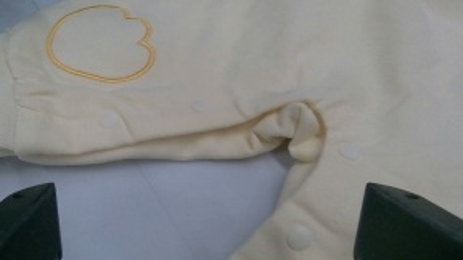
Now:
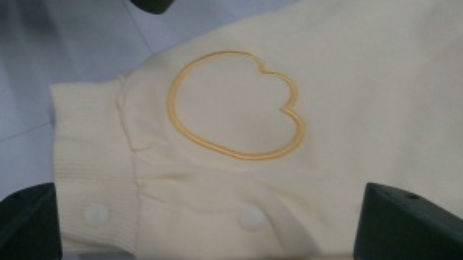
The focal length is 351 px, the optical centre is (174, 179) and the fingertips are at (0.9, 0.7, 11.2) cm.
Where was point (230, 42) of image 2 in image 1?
out of view
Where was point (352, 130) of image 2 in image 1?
[194, 54]
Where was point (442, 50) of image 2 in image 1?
out of view
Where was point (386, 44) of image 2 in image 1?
out of view
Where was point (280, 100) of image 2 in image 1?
[138, 36]
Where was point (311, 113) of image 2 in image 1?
[161, 43]
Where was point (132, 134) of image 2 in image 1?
[13, 67]
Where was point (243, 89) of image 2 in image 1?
[109, 31]
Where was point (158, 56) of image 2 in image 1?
[39, 12]
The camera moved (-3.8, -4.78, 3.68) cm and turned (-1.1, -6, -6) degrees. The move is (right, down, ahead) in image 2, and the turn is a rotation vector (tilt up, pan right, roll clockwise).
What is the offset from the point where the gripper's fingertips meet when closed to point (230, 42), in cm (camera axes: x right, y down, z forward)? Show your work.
In image 1: out of view, so can't triangulate
Depth ≈ 17.4 cm
Right of the camera = (x - centre x) * depth / focal length = (230 - 174) * 17.4 / 351 = 2.8 cm
Down from the camera = (y - centre y) * depth / focal length = (42 - 179) * 17.4 / 351 = -6.8 cm
From the fingertips = (right, down, depth) - fingertips = (2.8, -6.8, 17.4) - (0.9, 0.7, 11.2) = (1.9, -7.5, 6.2) cm
Between the fingers? no
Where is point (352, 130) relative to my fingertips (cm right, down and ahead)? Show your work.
In image 1: (194, 54)
Lens distortion: small
With the camera's turn undone = (194, 54) rotated by (1.1, 6, 6) degrees = (245, 49)
Disparity in x = 245 - 352 = -107 px
Pixels from centre = 245 - 174 = 71 px
Depth = (focal length * move right - pixels from centre * move ahead) / disparity = (351 * (-3.8) - 71 * 3.68) / (-107) = (-1333.8 - 261.28) / (-107) = -1595.08 / (-107) = 14.9 cm
Right of the camera = (x - centre x) * depth / focal length = (352 - 174) * 14.9 / 351 = 7.6 cm
Down from the camera = (y - centre y) * depth / focal length = (130 - 179) * 14.9 / 351 = -2.1 cm
From the fingertips = (right, down, depth) - fingertips = (7.6, -2.1, 14.9) - (0.9, 0.7, 11.2) = (6.7, -2.8, 3.7) cm
Between the fingers? no
